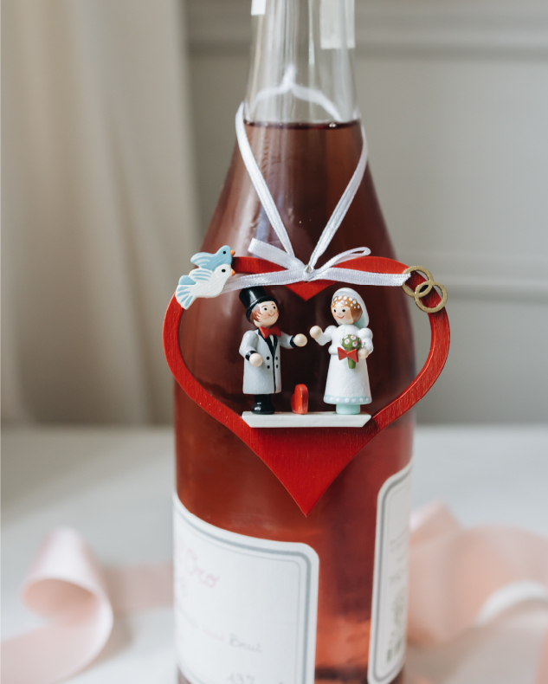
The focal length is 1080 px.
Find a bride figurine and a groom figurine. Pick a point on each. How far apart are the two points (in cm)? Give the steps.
Bride figurine: at (347, 351), depth ≈ 36.5 cm
Groom figurine: at (263, 348), depth ≈ 37.0 cm
Offset across the image ≈ 2.8 cm
Depth offset = 37.0 - 36.5 = 0.5 cm
Distance = sqrt(offset across the image^2 + depth offset^2) = sqrt(2.8^2 + 0.5^2) = 2.8 cm
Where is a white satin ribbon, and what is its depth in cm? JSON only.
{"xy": [322, 245], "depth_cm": 39.0}
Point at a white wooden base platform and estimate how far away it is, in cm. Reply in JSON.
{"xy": [306, 420], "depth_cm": 36.4}
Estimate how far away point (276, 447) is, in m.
0.378
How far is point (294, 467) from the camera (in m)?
0.381
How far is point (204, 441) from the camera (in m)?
0.443
